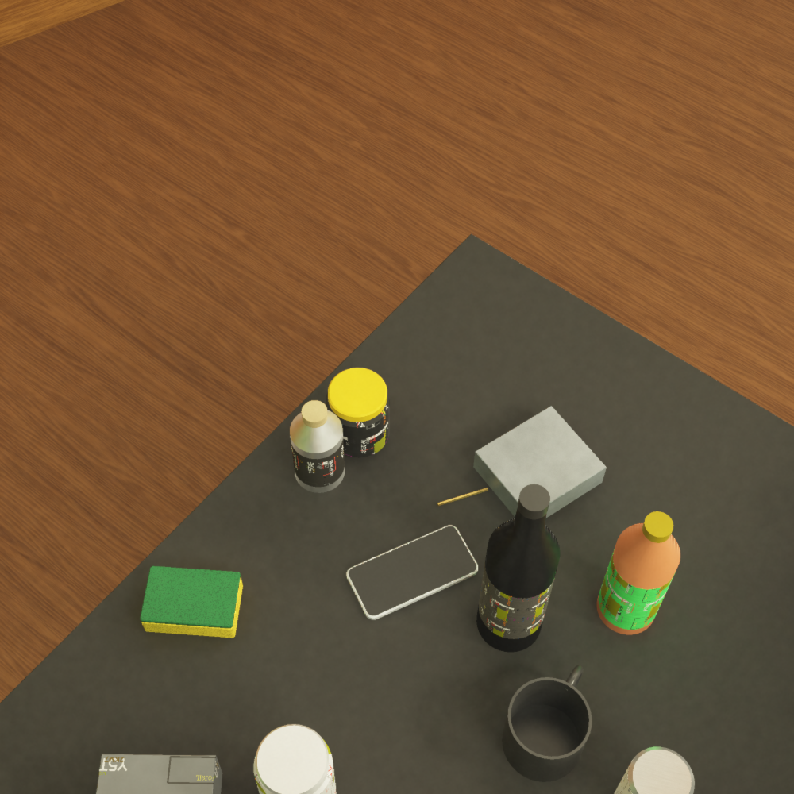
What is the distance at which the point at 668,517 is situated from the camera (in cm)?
129.0

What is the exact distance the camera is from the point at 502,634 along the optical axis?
1.392m

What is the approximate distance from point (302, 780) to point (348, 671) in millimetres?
210

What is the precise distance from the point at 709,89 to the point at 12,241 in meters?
1.772

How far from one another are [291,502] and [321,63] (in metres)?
1.959

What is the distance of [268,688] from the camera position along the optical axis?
140.4 centimetres

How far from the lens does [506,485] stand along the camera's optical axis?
150.5 centimetres

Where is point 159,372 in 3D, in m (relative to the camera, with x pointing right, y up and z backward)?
(-0.512, 0.052, -2.683)

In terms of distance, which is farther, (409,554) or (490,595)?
(409,554)

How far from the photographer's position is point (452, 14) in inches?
131.02

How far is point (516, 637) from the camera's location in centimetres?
139.2

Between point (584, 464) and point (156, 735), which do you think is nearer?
point (156, 735)

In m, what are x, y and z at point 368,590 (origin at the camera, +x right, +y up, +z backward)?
(-0.033, -0.228, -1.462)

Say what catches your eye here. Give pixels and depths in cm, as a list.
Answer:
- bottle (518, 575): 126.9 cm
- jar (360, 410): 149.3 cm

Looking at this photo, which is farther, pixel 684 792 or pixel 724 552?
pixel 724 552

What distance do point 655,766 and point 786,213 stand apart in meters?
2.004

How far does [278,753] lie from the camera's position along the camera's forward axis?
1234 millimetres

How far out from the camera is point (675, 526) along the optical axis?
152.0 centimetres
